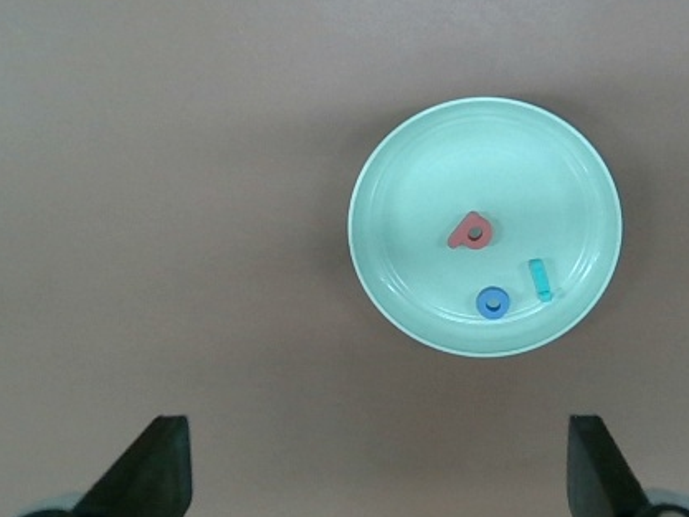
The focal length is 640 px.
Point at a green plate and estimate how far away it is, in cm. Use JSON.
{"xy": [499, 159], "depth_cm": 47.4}
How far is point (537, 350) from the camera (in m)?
0.514
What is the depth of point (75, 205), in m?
0.513
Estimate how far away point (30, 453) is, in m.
0.577
